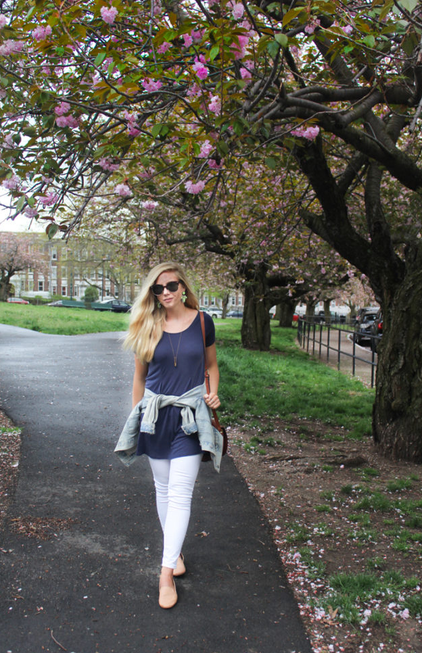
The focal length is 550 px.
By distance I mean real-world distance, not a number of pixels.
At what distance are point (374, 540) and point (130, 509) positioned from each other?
71.4 inches

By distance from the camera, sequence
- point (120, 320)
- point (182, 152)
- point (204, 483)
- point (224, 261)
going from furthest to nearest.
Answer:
point (120, 320)
point (224, 261)
point (204, 483)
point (182, 152)

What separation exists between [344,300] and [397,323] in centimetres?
4613

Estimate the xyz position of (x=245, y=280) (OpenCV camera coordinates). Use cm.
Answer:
(108, -142, 1706)

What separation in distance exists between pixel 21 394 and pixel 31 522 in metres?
5.11

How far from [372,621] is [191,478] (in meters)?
1.18

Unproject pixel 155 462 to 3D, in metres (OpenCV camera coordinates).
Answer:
(-0.32, 0.77, 3.11)

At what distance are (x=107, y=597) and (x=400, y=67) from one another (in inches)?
187

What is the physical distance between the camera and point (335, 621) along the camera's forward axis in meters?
2.82

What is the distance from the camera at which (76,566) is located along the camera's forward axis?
10.8 feet

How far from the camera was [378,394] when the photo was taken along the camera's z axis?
595 centimetres

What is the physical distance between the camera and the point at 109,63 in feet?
15.0

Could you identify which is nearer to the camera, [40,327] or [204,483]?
[204,483]

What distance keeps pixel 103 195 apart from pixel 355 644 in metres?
3.31

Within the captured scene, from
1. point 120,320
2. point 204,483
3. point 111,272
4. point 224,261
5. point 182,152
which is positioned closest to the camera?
point 182,152

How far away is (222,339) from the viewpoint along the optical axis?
69.8 feet

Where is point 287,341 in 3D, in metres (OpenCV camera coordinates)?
(3.13, 0.60, 22.54)

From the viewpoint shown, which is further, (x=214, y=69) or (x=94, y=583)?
(x=214, y=69)

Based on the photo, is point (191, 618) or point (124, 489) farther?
point (124, 489)

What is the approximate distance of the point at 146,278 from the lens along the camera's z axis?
3.45 m

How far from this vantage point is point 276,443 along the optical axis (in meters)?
6.55

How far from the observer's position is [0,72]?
14.7 feet

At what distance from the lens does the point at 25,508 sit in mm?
4142
